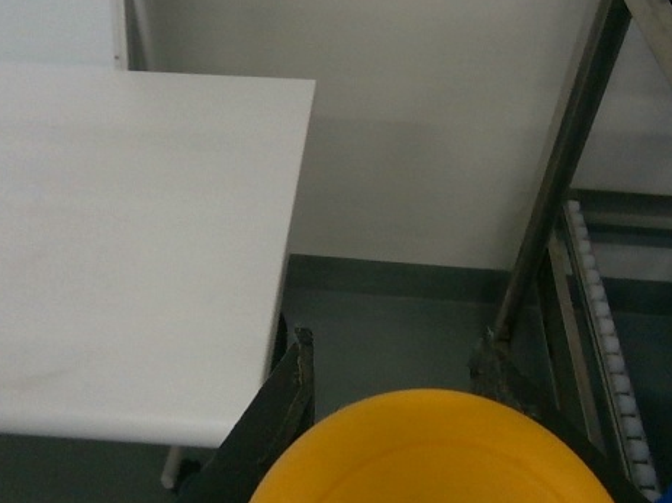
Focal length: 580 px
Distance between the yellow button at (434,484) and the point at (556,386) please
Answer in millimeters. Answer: About 1052 mm
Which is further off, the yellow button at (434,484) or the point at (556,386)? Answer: The point at (556,386)
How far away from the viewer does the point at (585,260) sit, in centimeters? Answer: About 109.0 cm
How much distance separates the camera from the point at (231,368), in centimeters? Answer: About 40.9 cm
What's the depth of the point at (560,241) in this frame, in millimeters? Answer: About 1156 mm
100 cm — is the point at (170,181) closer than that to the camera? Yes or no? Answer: Yes
